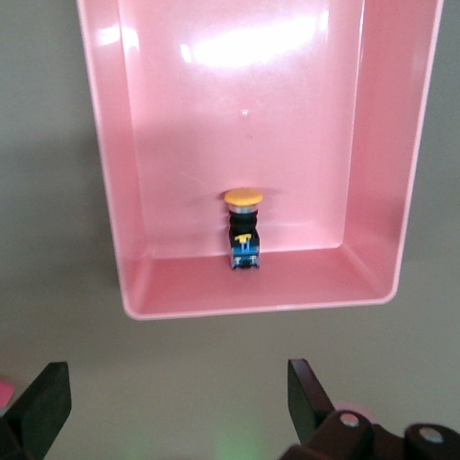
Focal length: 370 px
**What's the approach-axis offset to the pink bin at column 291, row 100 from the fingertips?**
About 0.210 meters.

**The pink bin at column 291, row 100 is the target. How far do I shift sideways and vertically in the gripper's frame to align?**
0.098 meters right, then 0.162 meters up.

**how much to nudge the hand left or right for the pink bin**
0.098 meters right.

